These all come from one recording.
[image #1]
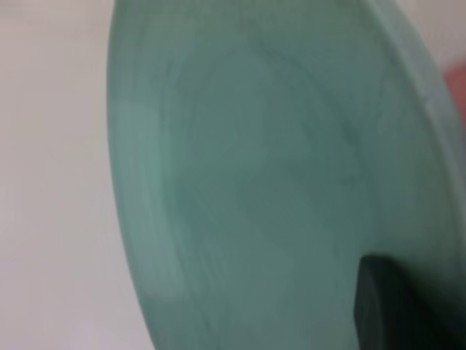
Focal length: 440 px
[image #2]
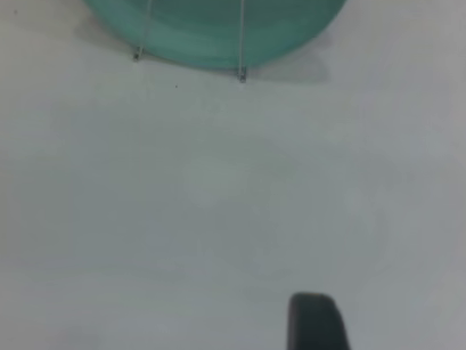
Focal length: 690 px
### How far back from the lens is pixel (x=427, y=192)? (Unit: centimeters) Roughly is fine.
51 cm

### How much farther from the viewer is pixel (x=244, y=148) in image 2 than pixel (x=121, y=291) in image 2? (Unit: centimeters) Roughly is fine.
7 cm

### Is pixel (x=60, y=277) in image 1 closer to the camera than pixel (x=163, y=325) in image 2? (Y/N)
Y

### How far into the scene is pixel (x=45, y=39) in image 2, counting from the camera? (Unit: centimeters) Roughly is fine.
54 cm

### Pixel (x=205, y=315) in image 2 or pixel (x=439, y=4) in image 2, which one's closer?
pixel (x=205, y=315) in image 2

